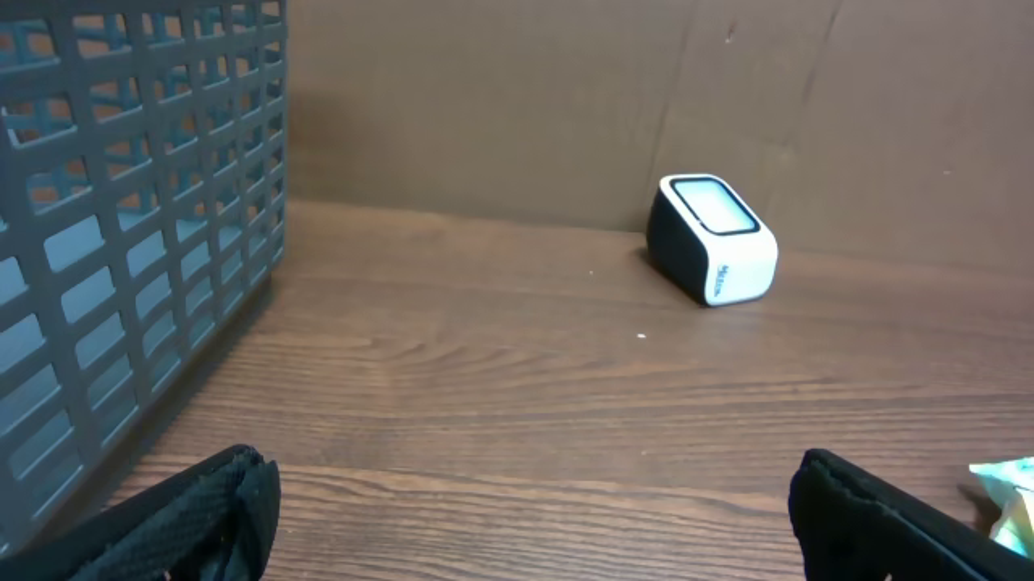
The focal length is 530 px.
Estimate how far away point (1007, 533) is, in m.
0.29
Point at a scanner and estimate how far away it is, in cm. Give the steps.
Location: (711, 241)
Endpoints: (655, 195), (768, 289)
Apparent span = √((768 - 655)² + (289 - 195)²) = 147 px
Physical span ≈ 14.3 cm
Depth = focal length × physical span / apparent span = 530 × 14.3 / 147 = 51.6 cm
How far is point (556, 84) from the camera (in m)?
0.55
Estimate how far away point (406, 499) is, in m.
0.28
